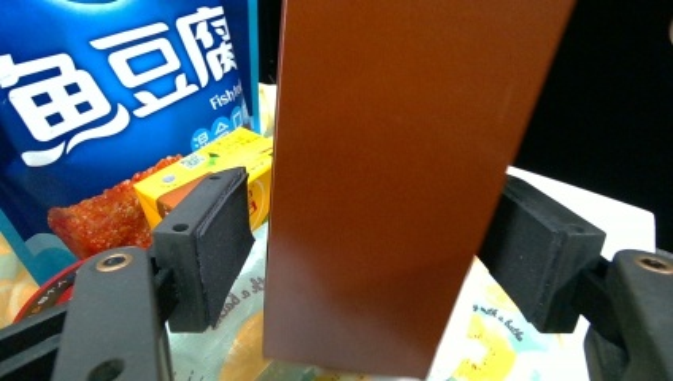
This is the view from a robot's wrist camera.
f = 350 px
With the small yellow box located at <215, 162> as zero, what's the depth of the spot at <219, 29>? Round it.
Answer:
3 cm
If you measured straight from the blue bag located at <102, 88> to the small yellow box located at <215, 162> with a ruler, what would you get? Round it.
Answer:
5 cm
From the spot at <108, 173>, how far is the spot at <51, 219>? Round it.
Answer:
3 cm
